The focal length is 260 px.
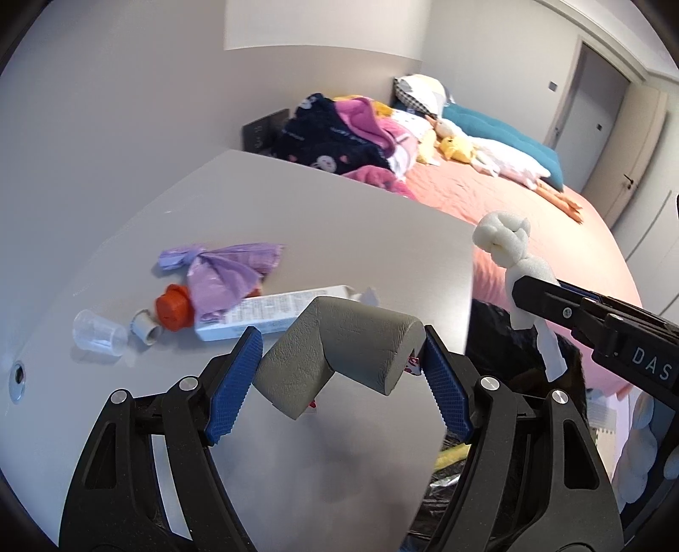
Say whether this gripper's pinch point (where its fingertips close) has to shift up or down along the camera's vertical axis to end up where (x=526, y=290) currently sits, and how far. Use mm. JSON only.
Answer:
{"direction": "up", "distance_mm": 23}

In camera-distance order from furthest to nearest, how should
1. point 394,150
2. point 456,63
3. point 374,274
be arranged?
point 456,63, point 394,150, point 374,274

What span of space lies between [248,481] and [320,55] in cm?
91.8

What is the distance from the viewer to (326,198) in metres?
0.38

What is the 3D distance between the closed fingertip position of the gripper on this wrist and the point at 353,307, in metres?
0.03

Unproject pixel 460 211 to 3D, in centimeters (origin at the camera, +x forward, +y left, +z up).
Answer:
(92.7, -46.6, 22.7)

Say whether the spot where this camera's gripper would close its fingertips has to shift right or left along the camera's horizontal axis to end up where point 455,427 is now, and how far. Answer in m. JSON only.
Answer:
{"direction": "right", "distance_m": 0.038}

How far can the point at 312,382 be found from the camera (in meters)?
0.10

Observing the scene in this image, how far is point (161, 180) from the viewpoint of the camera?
0.35m

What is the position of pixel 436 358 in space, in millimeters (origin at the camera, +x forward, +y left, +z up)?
(93, -38, -34)

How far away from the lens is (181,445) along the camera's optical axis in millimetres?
46

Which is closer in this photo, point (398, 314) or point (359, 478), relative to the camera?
point (398, 314)

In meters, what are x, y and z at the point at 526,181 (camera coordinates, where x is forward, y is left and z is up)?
(1.218, -1.116, 0.530)

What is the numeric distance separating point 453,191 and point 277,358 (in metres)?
1.12

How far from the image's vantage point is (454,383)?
0.247 feet

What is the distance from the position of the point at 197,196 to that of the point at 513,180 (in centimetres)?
160.6

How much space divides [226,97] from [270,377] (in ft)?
1.70

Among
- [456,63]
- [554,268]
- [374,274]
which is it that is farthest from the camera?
[456,63]

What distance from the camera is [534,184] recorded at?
122.6cm

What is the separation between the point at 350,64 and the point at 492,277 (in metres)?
0.93

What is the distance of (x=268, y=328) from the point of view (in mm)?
222

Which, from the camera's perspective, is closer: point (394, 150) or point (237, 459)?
point (237, 459)

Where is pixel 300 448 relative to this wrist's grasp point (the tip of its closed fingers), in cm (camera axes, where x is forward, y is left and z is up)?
(4.0, 3.1, -10.7)

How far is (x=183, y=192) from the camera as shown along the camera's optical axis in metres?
0.37

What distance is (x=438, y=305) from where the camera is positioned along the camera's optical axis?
27.8cm

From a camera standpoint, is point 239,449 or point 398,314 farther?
point 239,449

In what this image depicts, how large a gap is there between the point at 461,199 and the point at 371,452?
1052 millimetres
